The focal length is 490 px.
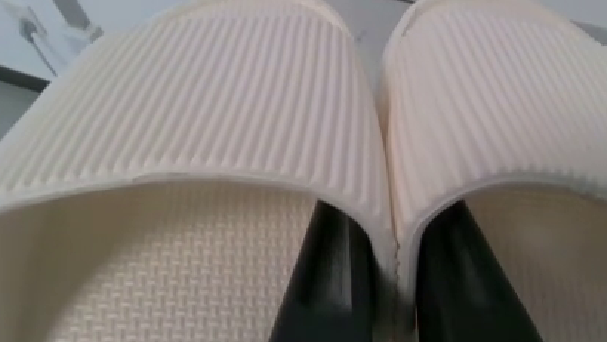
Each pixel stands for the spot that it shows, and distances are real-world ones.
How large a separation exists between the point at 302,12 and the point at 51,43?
4.056 ft

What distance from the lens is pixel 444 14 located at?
0.575 ft

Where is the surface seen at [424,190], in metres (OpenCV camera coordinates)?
(0.024, 0.004, 0.097)

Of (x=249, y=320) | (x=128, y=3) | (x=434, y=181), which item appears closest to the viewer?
(x=434, y=181)

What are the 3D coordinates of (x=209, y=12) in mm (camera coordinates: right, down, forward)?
(-32, -55, 177)

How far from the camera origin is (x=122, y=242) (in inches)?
5.98

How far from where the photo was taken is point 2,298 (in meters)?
0.132

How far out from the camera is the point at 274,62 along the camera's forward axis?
14.2 cm

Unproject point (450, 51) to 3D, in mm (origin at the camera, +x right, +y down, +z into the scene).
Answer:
(44, -36, 144)

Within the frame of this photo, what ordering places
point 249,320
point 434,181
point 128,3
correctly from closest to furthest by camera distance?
1. point 434,181
2. point 249,320
3. point 128,3

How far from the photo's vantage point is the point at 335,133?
11.5 cm

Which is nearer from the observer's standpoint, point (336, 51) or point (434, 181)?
point (434, 181)

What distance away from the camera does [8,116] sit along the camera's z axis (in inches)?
57.79

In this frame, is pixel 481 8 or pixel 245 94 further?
pixel 481 8

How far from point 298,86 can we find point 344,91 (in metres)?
0.013

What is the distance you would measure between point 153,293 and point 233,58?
0.234 ft

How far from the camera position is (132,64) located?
0.140 metres

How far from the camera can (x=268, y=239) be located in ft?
0.505

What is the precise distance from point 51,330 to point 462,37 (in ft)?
0.484

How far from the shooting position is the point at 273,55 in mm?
146

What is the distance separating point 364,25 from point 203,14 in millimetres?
190

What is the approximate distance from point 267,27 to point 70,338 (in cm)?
10.9

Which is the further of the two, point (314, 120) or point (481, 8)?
point (481, 8)
